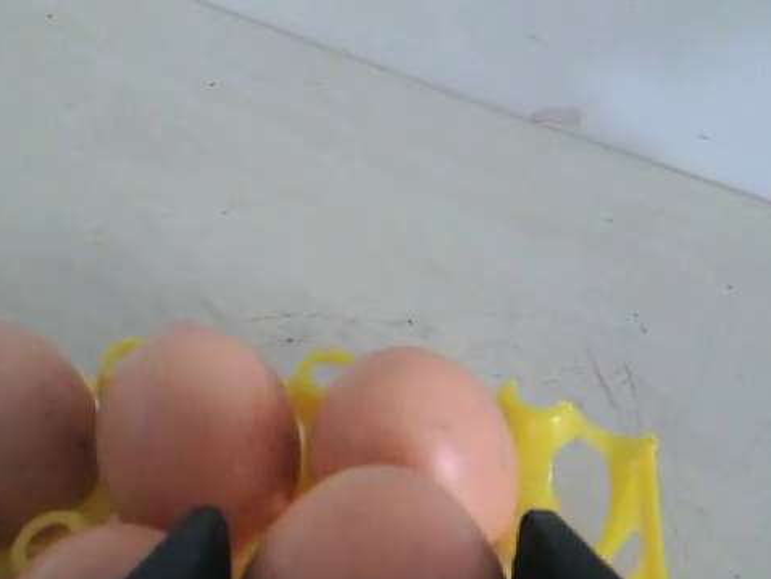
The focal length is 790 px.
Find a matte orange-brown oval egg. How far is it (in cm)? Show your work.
Position in the image: (195, 423)
Edges: (101, 406), (299, 460)
Apparent size = √((299 − 101)² + (460 − 406)²) = 205 px
Actual size ≈ 4.2 cm
Distance = focal length × actual size / apparent size = 790 × 4.2 / 205 = 16.2 cm
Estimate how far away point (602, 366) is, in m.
0.243
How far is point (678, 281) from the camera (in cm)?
26.4
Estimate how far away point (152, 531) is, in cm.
14.2
